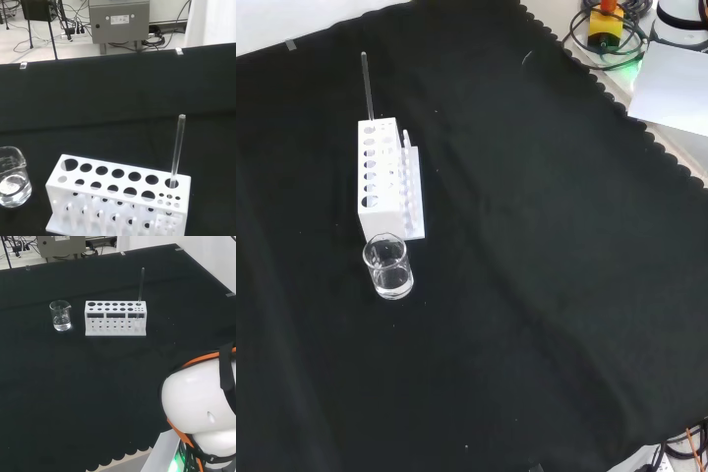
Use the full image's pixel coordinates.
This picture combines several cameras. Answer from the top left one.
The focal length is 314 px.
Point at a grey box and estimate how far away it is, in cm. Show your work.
Location: (118, 17)
Edge pixels: (90, 20), (149, 16)
Span in the image = sqrt((149 - 90)^2 + (20 - 16)^2) = 59 px
True span ≈ 43.8 cm
Distance = focal length * true span / span in the image = 314 * 43.8 / 59 = 233.1 cm
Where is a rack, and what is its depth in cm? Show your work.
Location: (116, 200)
Edge pixels: (47, 191), (187, 215)
Span in the image = sqrt((187 - 47)^2 + (215 - 191)^2) = 142 px
True span ≈ 22.9 cm
Distance = focal length * true span / span in the image = 314 * 22.9 / 142 = 50.6 cm
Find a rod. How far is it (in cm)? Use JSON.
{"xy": [177, 150], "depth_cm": 43.0}
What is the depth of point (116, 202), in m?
0.513
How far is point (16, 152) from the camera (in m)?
0.577
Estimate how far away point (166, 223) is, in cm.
50.8
